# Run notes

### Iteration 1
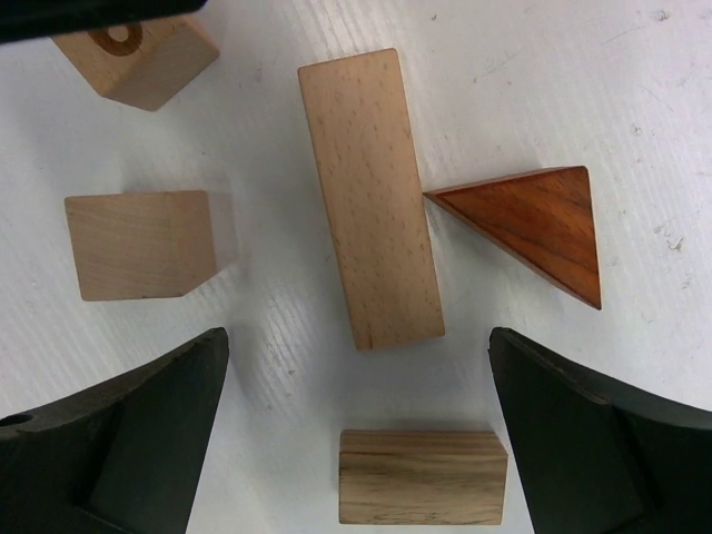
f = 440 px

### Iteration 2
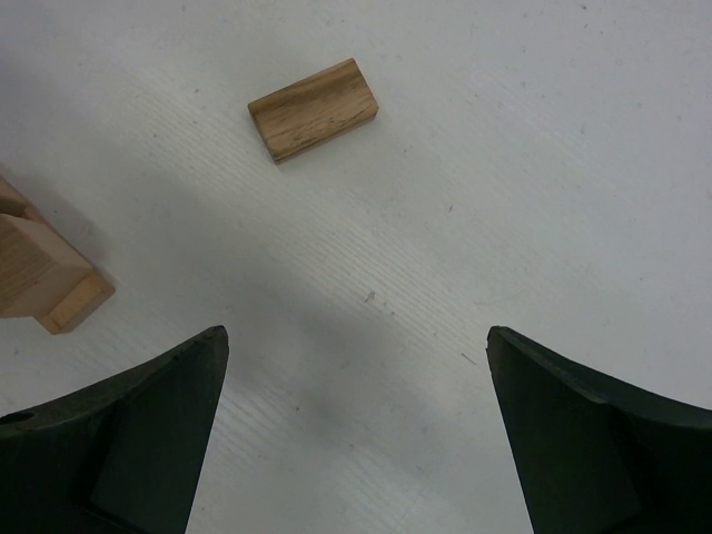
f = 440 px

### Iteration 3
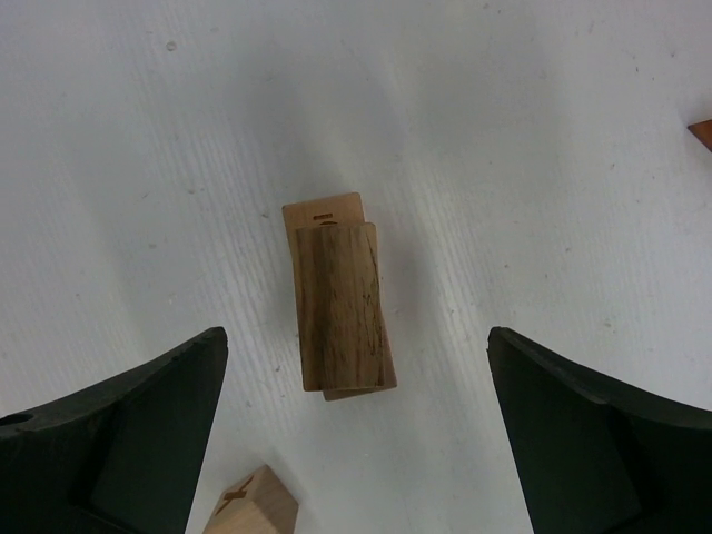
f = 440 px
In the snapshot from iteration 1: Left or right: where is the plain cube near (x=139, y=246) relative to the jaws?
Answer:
left
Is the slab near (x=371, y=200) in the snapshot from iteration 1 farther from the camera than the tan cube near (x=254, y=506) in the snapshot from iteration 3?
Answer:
no
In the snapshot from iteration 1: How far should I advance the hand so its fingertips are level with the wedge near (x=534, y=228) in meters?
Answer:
0.006m
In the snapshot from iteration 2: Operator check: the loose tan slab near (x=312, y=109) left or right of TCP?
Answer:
left
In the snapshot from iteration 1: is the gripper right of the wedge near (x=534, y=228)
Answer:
no
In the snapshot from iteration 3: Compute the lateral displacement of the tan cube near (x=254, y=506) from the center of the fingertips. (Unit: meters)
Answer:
0.048m to the left
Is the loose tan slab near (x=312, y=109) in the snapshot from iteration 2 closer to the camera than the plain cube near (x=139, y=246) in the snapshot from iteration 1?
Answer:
no
